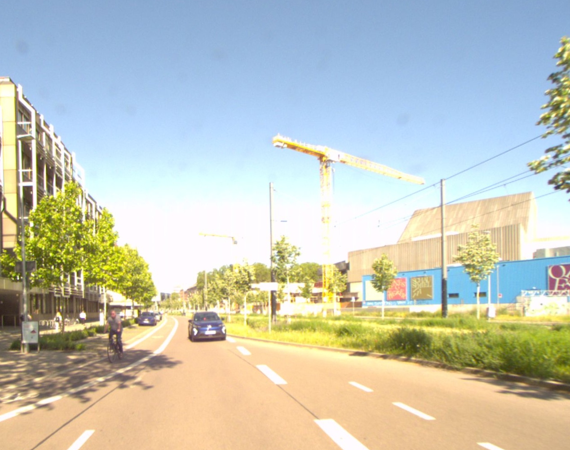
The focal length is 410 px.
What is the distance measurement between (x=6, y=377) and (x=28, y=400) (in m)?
3.30

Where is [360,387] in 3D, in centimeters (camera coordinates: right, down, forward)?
(153, 339, 857)

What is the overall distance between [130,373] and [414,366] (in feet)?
25.1

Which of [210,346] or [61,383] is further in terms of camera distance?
[210,346]

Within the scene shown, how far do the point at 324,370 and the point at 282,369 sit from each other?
1138mm

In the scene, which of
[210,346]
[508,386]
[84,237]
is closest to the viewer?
[508,386]

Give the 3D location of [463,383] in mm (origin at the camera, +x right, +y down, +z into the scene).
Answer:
(3578, 3320, 8948)

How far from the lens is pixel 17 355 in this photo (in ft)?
44.5

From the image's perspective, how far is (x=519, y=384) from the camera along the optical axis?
8338 millimetres

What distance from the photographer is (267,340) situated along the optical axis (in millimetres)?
19549

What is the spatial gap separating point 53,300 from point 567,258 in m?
69.9

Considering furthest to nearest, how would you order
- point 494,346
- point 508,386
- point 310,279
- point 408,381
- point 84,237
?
1. point 310,279
2. point 84,237
3. point 494,346
4. point 408,381
5. point 508,386

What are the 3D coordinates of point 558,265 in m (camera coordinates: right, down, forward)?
(38.13, 6.94, 69.37)

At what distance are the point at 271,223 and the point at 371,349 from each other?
1591 cm

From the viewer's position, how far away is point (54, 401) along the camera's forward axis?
6934 mm

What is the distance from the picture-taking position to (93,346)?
18822 mm

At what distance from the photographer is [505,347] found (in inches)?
388

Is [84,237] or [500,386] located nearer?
[500,386]

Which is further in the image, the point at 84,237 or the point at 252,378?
the point at 84,237

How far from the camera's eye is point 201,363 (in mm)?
12326

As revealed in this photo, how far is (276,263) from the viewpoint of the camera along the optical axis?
2529 cm

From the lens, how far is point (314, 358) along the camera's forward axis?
13.5m

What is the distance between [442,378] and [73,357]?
1215 centimetres
